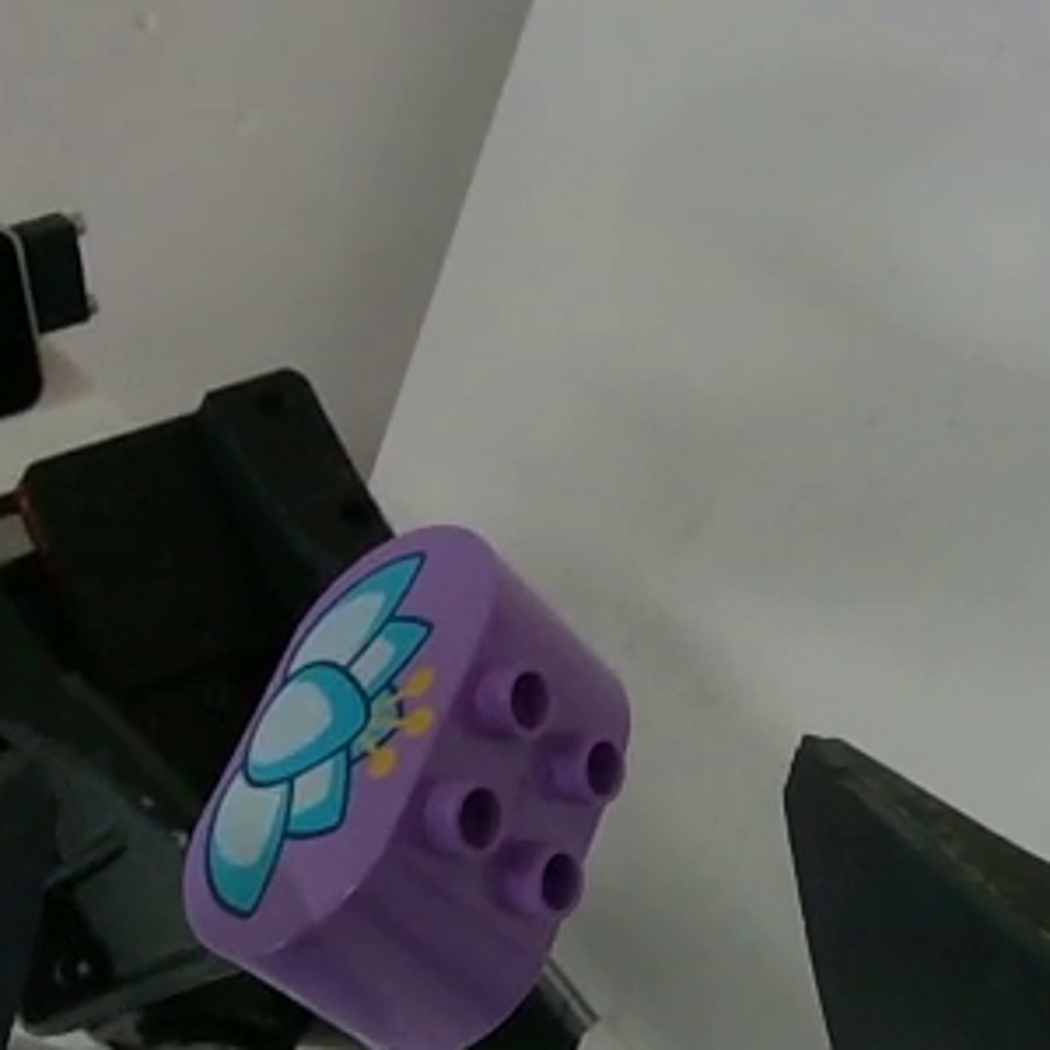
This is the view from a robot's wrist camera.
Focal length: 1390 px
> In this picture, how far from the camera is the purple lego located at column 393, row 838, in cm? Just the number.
15.7
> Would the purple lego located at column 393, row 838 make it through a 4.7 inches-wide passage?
yes
